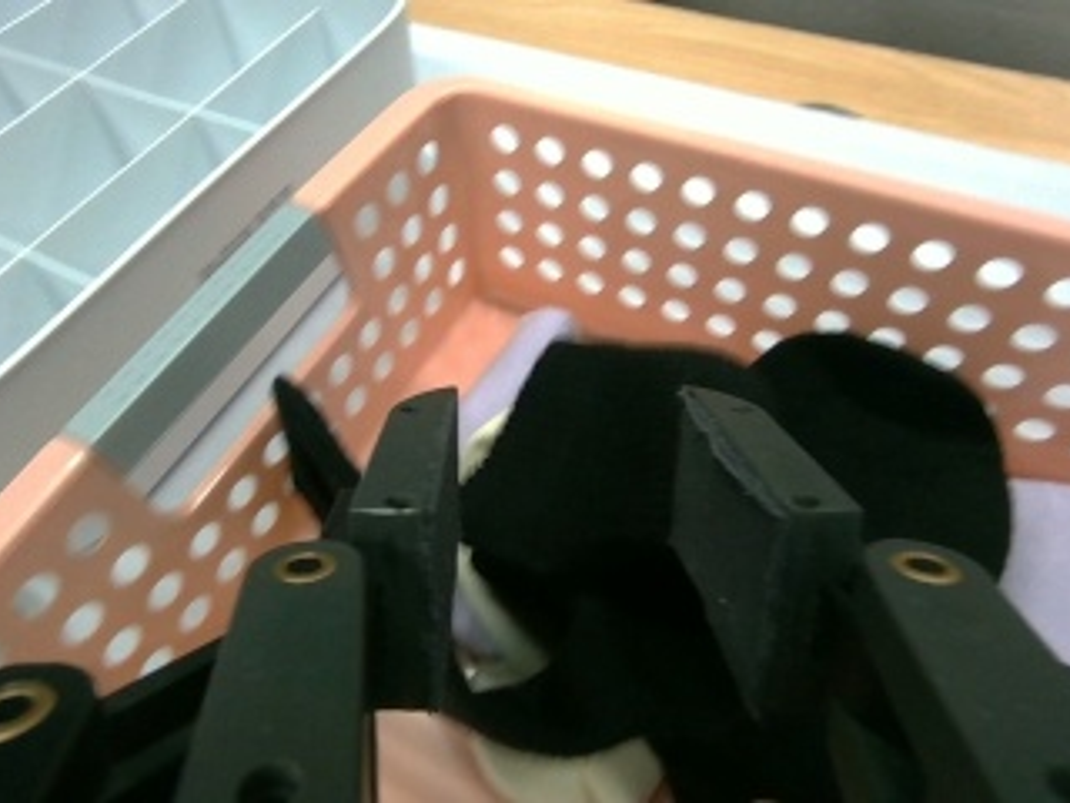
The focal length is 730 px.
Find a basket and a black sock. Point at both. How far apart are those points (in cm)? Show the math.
Basket: at (807, 202), depth ≈ 18.3 cm
Black sock: at (874, 416), depth ≈ 20.2 cm
Offset across the image ≈ 6.1 cm
Depth offset = 20.2 − 18.3 = 1.9 cm
Distance = √(offset across the image² + depth offset²) = √(6.1² + 1.9²) = 6.4 cm
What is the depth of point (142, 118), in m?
0.28
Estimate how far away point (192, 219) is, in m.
0.20
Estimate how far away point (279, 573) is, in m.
0.07
